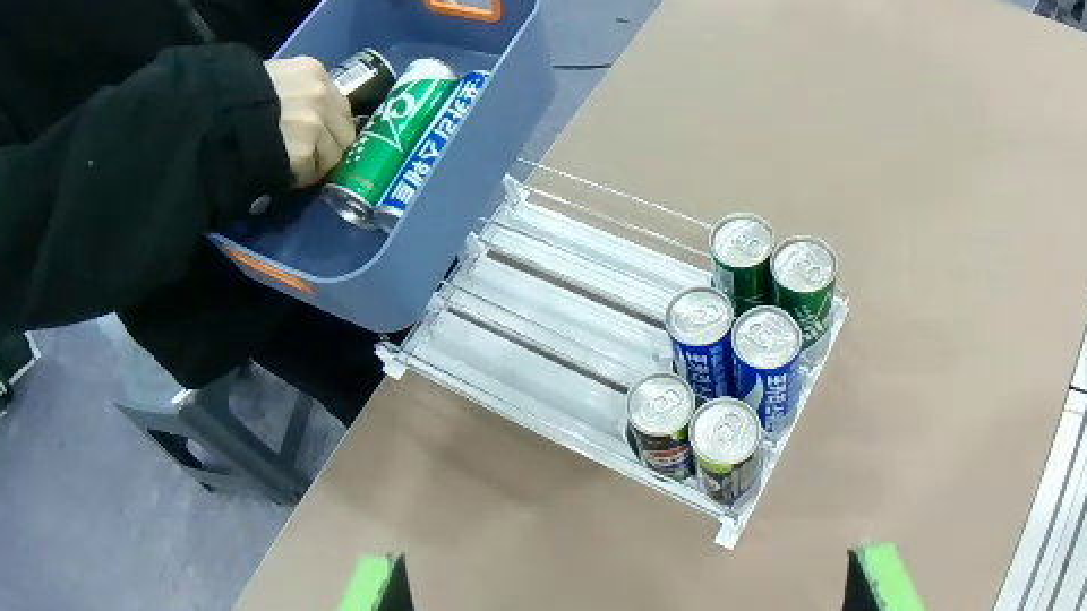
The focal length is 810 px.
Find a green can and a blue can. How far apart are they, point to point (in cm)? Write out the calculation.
Green can: pixel (358, 182), depth ≈ 53.8 cm
Blue can: pixel (700, 315), depth ≈ 60.3 cm
Gap in the image plane ≈ 25.8 cm
Depth gap = 60.3 - 53.8 = 6.5 cm
Total distance = sqrt(gap in the image plane^2 + depth gap^2) = sqrt(25.8^2 + 6.5^2) = 26.6 cm
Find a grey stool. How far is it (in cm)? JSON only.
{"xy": [191, 424], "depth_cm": 139.6}
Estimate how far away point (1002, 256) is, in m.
0.750
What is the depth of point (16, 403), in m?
1.934
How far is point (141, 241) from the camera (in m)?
0.468
